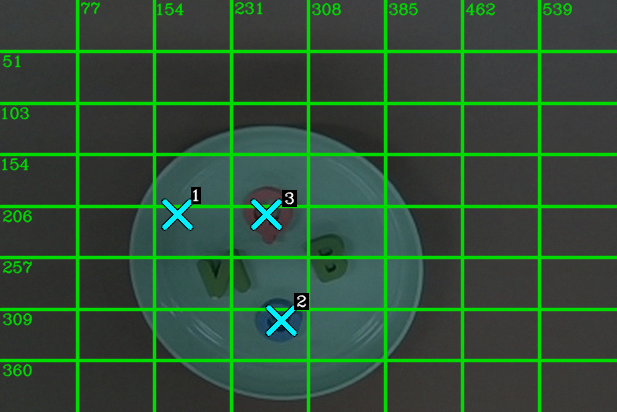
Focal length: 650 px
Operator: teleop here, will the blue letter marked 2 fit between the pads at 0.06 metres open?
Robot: Yes
